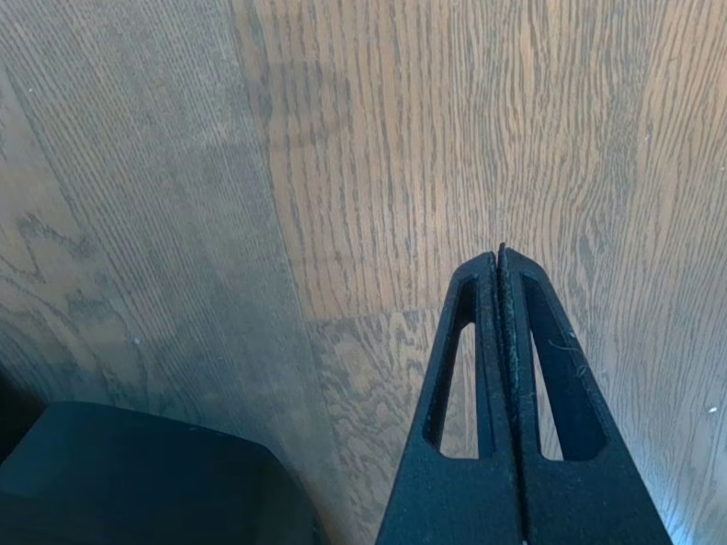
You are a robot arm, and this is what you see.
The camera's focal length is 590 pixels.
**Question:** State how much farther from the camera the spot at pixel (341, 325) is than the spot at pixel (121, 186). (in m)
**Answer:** 0.074

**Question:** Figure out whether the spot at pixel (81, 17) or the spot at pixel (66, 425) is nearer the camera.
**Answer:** spot at pixel (81, 17)

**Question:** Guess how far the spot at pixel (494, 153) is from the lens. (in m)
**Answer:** 0.401

